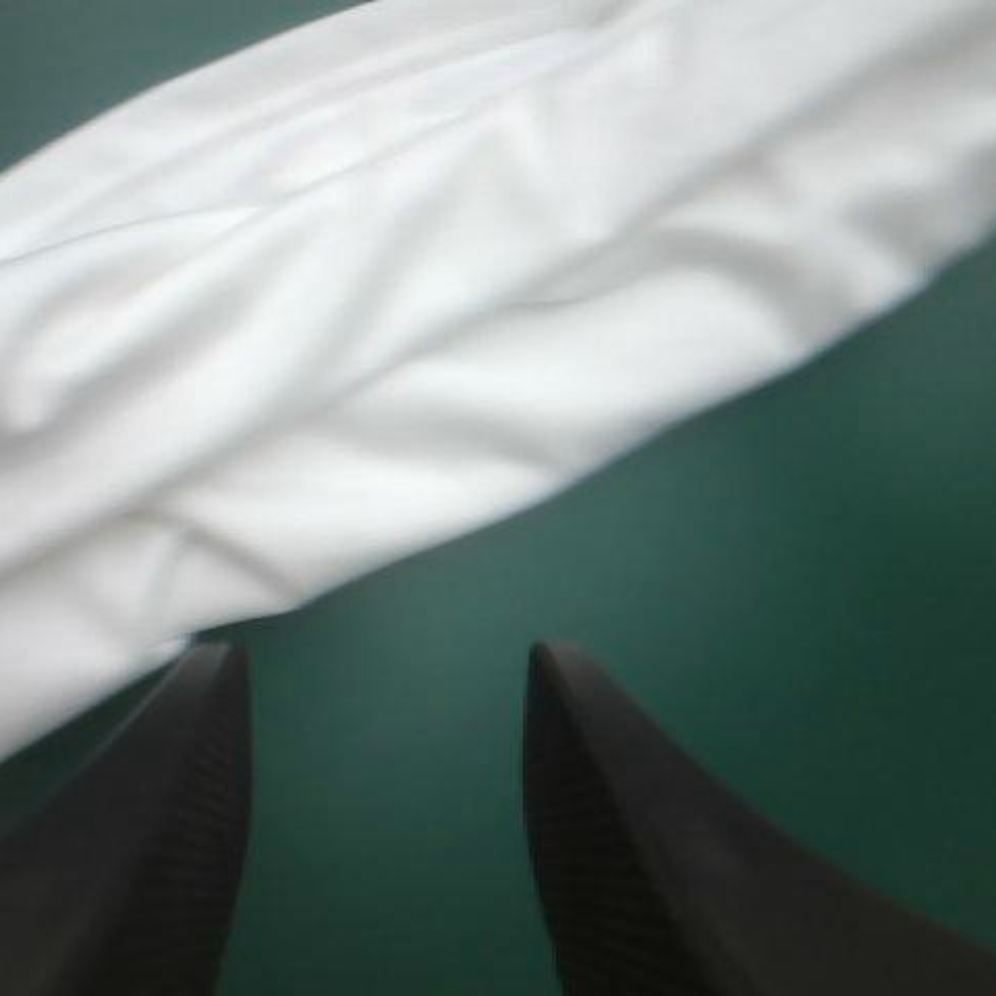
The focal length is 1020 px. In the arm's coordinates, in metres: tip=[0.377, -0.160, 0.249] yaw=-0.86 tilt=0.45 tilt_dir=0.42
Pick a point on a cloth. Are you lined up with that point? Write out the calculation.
Cloth: pixel (318, 310)
Spot straight below the gripper: (313, 603)
Error right in the image ≈ 0.004 m
Error up in the image ≈ 0.081 m
Image right, in the arm's axes = (cos(yaw), sin(yaw)) = (cos(-0.86), sin(-0.86)) = (0.652, -0.758)
Image up, in the arm's axes = (-sin(yaw), cos(yaw)) = (0.758, 0.652)
Move = error right × image right + error up × image up = 0.004 × (0.652, -0.758) + 0.081 × (0.758, 0.652) = (0.064, 0.050) m
Target = tip + move = (0.377, -0.160) + (0.064, 0.050) = (0.441, -0.110) m
Distance to move = √(0.064² + 0.050²) = 0.081 m
Lined up (within 0.02 m)? 0.081 ≥ 0.02, so no
